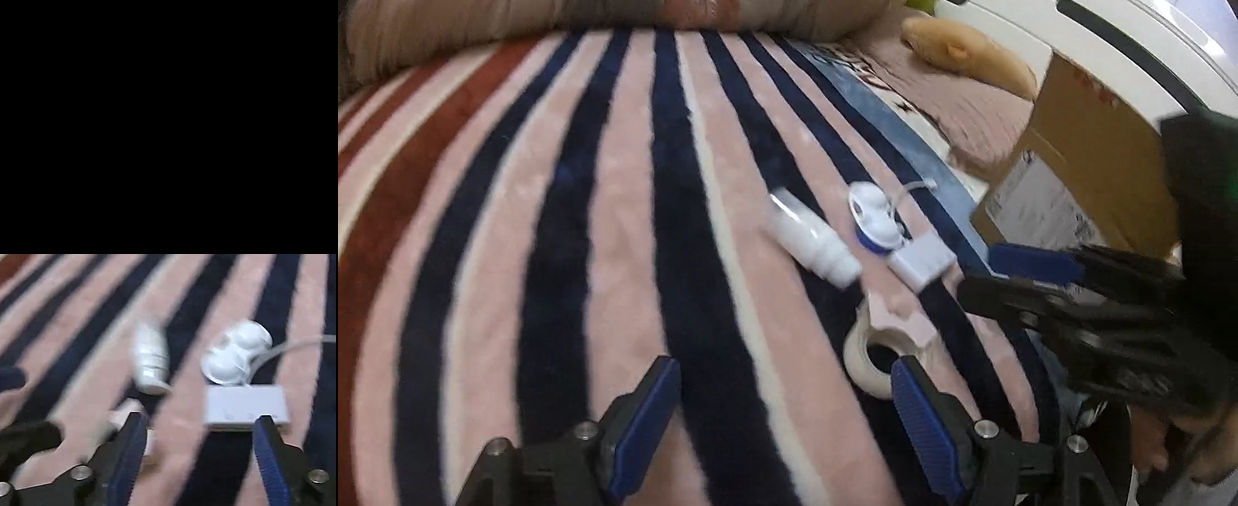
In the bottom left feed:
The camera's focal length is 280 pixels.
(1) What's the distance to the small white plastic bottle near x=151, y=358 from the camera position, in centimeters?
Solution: 18.7
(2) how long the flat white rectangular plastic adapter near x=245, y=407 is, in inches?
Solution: 2.0
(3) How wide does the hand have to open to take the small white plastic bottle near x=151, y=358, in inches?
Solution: 1.0
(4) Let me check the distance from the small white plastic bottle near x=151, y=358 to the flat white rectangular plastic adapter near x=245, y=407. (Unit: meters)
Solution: 0.070
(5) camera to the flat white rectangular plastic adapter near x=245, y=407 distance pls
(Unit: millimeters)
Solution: 168
